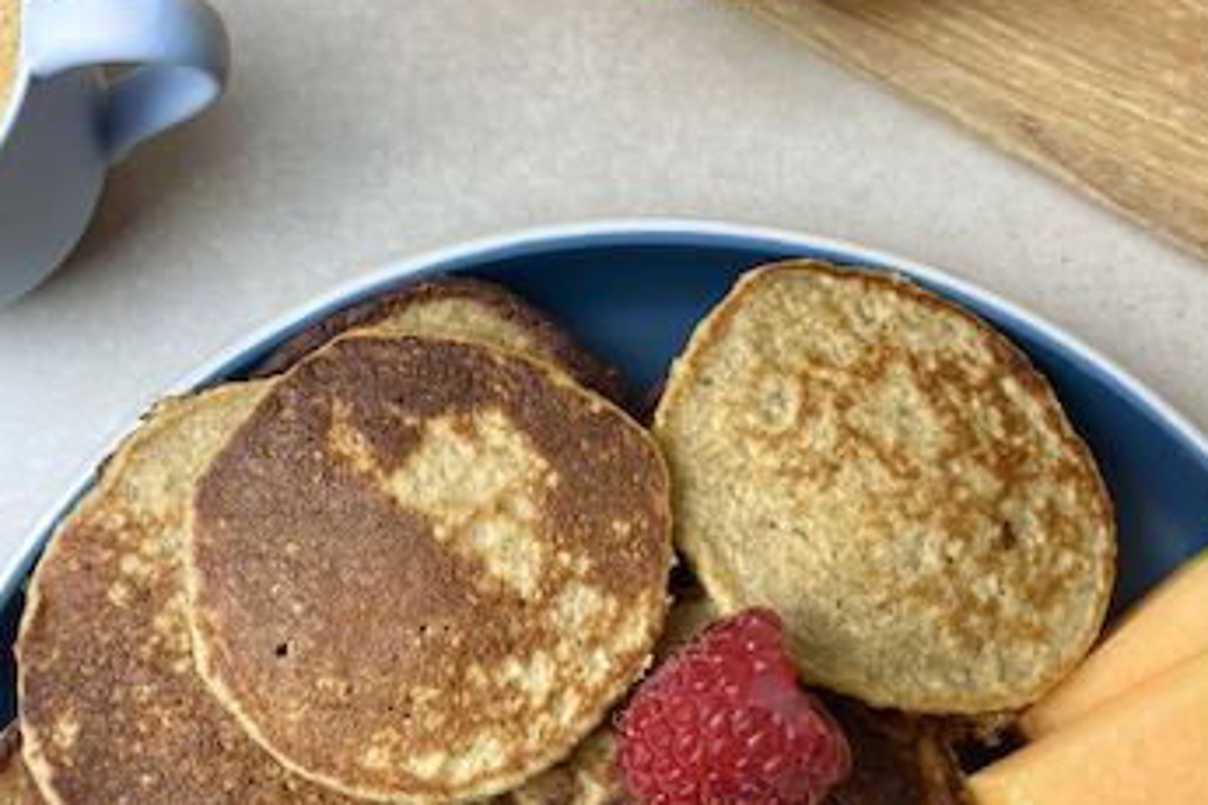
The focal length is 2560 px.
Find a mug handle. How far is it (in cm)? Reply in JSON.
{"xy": [141, 36], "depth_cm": 29.5}
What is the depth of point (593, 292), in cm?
33.3
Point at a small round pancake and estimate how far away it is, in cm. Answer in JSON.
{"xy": [159, 701], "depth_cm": 31.6}
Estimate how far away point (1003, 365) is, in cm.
32.6
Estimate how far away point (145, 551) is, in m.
0.321
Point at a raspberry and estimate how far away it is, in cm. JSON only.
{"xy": [730, 729], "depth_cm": 28.8}
